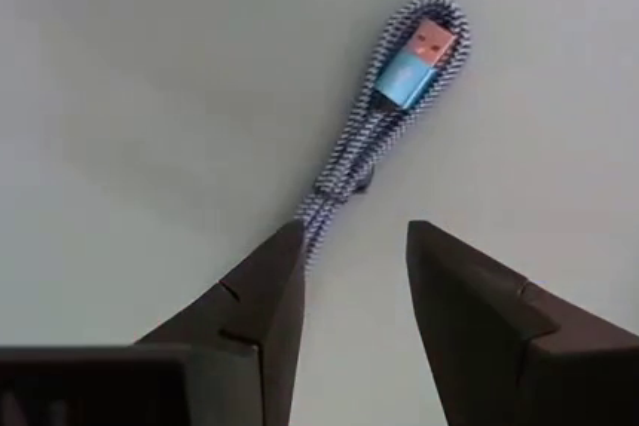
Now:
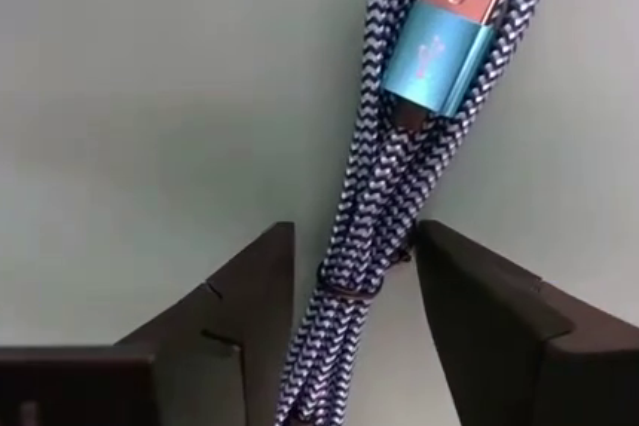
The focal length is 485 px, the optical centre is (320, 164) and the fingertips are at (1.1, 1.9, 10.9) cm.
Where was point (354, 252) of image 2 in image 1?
[338, 173]
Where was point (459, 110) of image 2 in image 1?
[412, 108]
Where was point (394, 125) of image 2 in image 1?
[376, 108]
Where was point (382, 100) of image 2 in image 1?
[373, 94]
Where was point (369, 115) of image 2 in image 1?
[363, 100]
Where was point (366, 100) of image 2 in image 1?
[364, 92]
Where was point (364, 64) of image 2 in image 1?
[367, 73]
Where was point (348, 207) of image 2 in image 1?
[340, 148]
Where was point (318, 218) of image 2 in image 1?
[318, 148]
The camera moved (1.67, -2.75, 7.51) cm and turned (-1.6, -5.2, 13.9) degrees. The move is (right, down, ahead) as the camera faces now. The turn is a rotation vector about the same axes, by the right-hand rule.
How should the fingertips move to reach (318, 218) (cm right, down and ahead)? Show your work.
Same point in image 1: (318, 148)
Lens distortion: small
Corrected for the turn = (318, 148) rotated by (1.6, 5.2, -13.9) degrees = (356, 130)
Shift in y = 130 - 218 = -88 px
Pixels from centre = 130 - 164 = -34 px
Depth = (focal length * move down - pixels from centre * move ahead) / shift = (485 * (-2.75) - (-34) * 7.51) / (-88) = (-1333.75 - (-255.34)) / (-88) = -1078.41 / (-88) = 12.3 cm
Right of the camera = (x - centre x) * depth / focal length = (318 - 320) * 12.3 / 485 = -0.1 cm
Down from the camera = (y - centre y) * depth / focal length = (218 - 164) * 12.3 / 485 = 1.4 cm
Offset = (right, down, depth) - fingertips = (-0.1, 1.4, 12.3) - (1.1, 1.9, 10.9) = (-1.2, -0.5, 1.4) cm
If I closed now, would that point be between the fingertips? maybe
